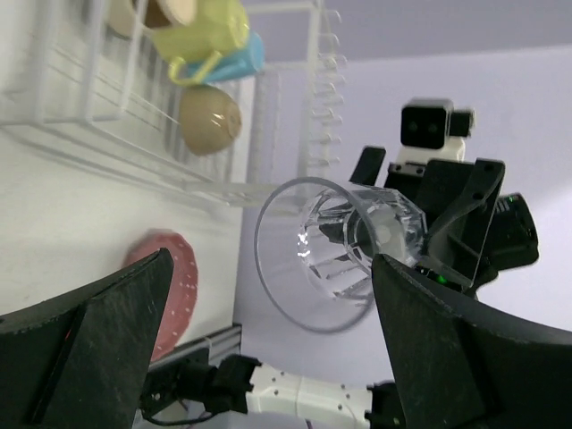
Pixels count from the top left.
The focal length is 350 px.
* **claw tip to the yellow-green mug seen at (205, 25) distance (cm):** 39.2
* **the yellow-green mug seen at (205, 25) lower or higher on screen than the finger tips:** higher
